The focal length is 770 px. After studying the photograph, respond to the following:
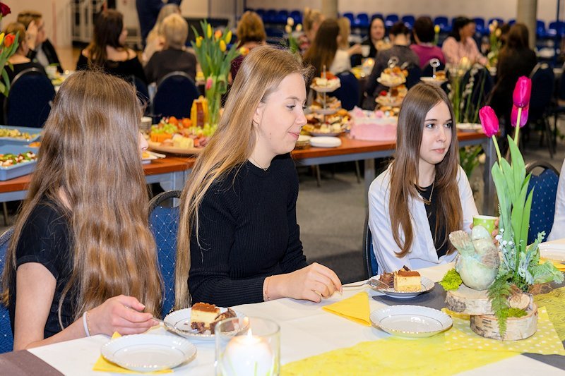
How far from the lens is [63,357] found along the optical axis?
4.60 feet

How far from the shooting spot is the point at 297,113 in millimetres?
2025

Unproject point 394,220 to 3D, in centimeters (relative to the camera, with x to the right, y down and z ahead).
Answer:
(35, 10, 242)

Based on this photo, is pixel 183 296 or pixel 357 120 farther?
pixel 357 120

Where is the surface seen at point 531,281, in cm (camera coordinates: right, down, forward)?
(51, 19, 157)

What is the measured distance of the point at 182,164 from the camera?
323cm

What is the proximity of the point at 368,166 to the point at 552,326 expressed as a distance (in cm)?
298

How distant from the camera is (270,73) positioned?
202 cm

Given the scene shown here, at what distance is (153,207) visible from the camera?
2.12m

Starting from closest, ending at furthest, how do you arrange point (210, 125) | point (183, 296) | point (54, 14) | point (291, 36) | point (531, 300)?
point (531, 300), point (183, 296), point (210, 125), point (291, 36), point (54, 14)

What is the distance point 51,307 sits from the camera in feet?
5.60

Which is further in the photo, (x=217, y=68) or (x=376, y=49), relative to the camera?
(x=376, y=49)

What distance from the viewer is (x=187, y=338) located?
1503 millimetres

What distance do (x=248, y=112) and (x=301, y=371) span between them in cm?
84

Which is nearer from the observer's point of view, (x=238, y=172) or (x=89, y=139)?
(x=89, y=139)

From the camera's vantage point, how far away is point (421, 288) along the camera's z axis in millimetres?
1797

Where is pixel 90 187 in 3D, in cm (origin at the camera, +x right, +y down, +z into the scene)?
(-42, 0, 169)

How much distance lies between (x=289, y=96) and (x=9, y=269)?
2.69 ft

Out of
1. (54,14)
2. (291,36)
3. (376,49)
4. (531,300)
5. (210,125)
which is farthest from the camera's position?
(54,14)

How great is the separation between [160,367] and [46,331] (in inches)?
19.1

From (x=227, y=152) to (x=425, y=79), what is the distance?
12.4 feet

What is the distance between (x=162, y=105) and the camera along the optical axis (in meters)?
5.17

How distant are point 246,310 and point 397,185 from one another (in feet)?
3.10
